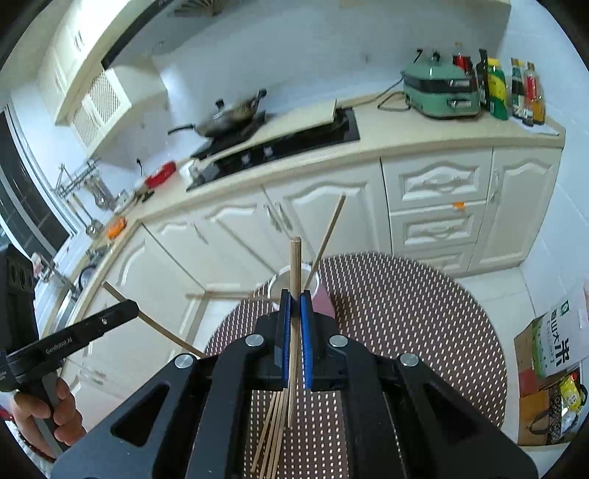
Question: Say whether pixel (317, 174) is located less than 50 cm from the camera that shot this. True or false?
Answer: False.

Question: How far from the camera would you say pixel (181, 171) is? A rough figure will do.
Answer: Roughly 99 cm.

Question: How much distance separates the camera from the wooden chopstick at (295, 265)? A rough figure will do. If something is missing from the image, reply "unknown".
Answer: Roughly 11 cm.

